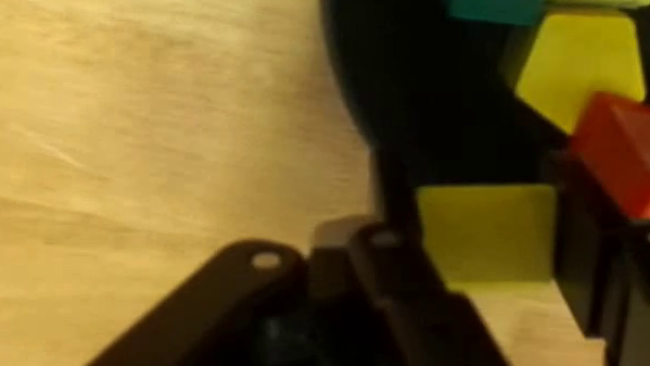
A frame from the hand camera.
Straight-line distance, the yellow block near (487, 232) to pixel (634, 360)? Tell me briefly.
The distance is about 0.045m.
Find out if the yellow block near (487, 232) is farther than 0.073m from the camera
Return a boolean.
True
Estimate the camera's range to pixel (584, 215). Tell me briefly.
The camera is 0.142m from pixel (584, 215).
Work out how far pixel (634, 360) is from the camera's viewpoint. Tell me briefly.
About 0.118m.
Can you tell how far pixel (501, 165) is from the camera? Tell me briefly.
About 0.258m from the camera.
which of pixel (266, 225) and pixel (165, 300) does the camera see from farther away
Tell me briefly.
Pixel (266, 225) is further.
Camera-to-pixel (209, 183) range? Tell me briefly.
Roughly 0.299m.
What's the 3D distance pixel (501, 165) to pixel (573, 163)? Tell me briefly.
Around 0.100m, point to point.
